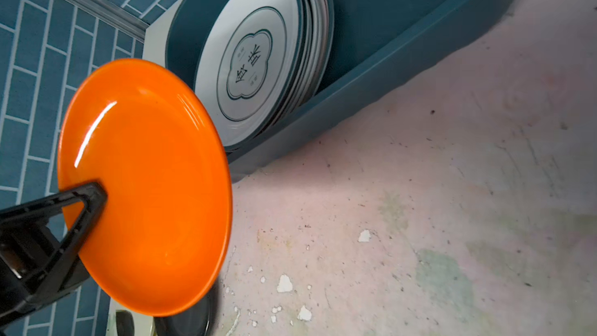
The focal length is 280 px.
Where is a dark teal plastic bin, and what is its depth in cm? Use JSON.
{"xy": [419, 0], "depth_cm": 23.0}
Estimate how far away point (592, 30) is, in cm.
16.4
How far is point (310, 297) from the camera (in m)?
0.270
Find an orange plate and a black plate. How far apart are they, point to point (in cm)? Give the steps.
Orange plate: at (139, 141), depth ≈ 17.9 cm
Black plate: at (183, 330), depth ≈ 39.2 cm
Difference in the image plane ≈ 21.1 cm
Depth difference = 39.2 - 17.9 = 21.3 cm
Straight-line distance = √(difference in the image plane² + depth difference²) = √(21.1² + 21.3²) = 30.0 cm
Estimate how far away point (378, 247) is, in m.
0.232
